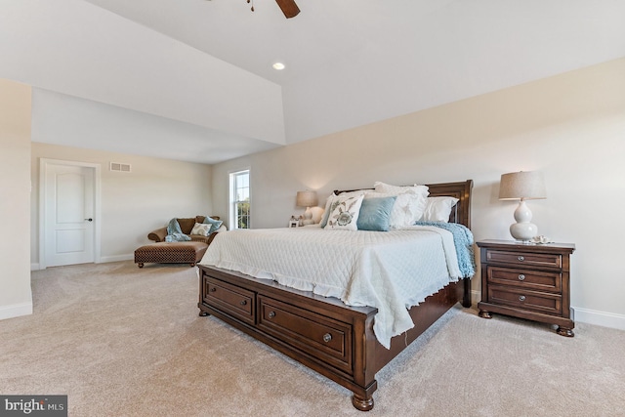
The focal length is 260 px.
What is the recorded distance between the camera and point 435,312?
7.39ft

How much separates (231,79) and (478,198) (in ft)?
11.1

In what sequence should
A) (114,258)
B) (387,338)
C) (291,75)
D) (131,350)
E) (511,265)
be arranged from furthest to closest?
(114,258)
(291,75)
(511,265)
(131,350)
(387,338)

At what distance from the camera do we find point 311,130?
4.56 m

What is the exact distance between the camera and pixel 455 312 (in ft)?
9.12

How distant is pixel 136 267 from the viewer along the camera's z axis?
16.5 feet

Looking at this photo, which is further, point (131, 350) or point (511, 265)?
point (511, 265)

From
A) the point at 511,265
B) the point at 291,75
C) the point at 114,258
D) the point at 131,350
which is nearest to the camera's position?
the point at 131,350

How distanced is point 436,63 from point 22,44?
13.3 feet

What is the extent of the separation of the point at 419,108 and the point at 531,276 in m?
2.25

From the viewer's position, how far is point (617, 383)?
5.17 ft

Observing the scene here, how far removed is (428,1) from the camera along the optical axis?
2367 mm

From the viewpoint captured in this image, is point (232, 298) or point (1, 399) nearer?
point (1, 399)

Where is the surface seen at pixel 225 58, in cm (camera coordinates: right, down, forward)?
(-105, -181, 318)

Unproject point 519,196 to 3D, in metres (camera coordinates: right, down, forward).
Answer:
(1.90, -0.11, 2.44)

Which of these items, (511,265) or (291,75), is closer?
(511,265)

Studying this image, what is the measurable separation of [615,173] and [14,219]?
5735 millimetres

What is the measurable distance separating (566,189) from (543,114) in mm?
776

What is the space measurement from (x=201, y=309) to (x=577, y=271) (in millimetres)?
3622

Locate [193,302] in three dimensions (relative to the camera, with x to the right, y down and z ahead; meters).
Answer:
(-1.37, 1.08, 3.06)

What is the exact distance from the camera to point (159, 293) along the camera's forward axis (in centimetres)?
338

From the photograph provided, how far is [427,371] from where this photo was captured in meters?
1.71

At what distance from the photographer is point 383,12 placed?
8.14ft
